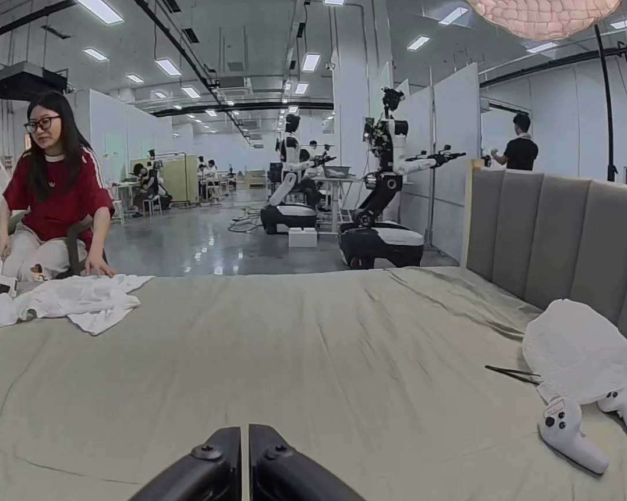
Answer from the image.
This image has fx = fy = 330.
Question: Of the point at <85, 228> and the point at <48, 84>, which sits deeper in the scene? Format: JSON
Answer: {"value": "point at <48, 84>"}

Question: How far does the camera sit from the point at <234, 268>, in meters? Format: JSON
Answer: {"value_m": 2.87}

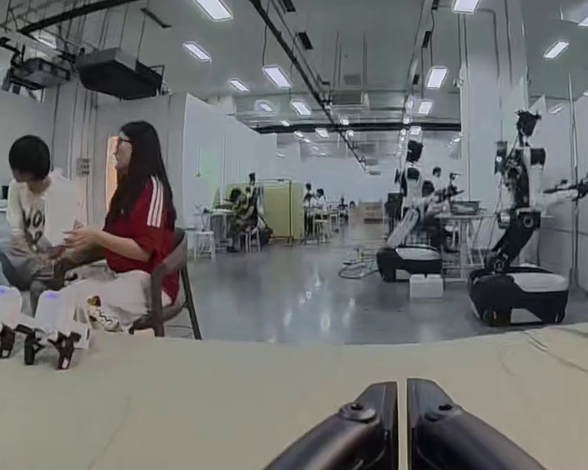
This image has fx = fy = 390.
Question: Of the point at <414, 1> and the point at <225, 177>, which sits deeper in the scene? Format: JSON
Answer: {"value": "point at <225, 177>"}

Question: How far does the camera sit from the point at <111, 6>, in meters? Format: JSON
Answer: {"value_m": 4.85}

